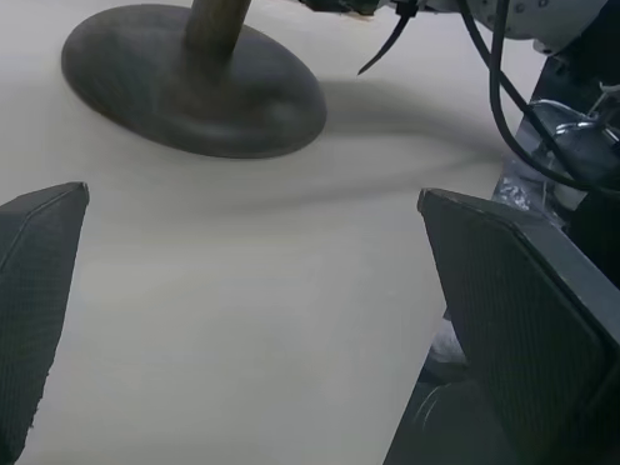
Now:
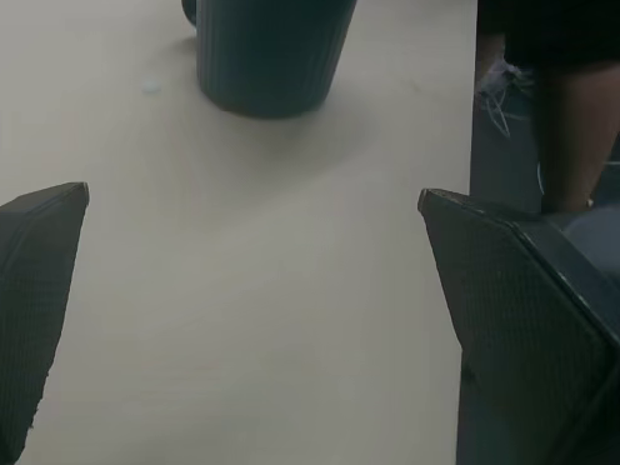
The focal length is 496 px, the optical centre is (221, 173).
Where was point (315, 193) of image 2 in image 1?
[292, 239]
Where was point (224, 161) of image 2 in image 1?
[214, 183]
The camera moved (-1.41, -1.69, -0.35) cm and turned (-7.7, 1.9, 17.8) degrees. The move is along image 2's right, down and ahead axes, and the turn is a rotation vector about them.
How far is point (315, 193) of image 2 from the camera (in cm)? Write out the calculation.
Match in image 1: (292, 239)
Lens distortion: small
Corrected for the turn = (292, 239) rotated by (7.7, -1.9, -17.8) degrees = (282, 151)
Parallax in y = 151 - 193 = -42 px
Pixels from centre = 151 - 173 = -22 px
Depth = (focal length * move down - pixels from centre * move ahead) / parallax = (496 * (-1.69) - (-22) * (-0.35)) / (-42) = (-838.24 - 7.7) / (-42) = -845.94 / (-42) = 20.1 cm
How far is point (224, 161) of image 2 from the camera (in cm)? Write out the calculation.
Match in image 1: (214, 183)
Lens distortion: small
Corrected for the turn = (214, 183) rotated by (7.7, -1.9, -17.8) degrees = (191, 121)
Parallax in y = 121 - 161 = -40 px
Pixels from centre = 121 - 173 = -52 px
Depth = (focal length * move down - pixels from centre * move ahead) / parallax = (496 * (-1.69) - (-52) * (-0.35)) / (-40) = (-838.24 - 18.2) / (-40) = -856.44 / (-40) = 21.4 cm
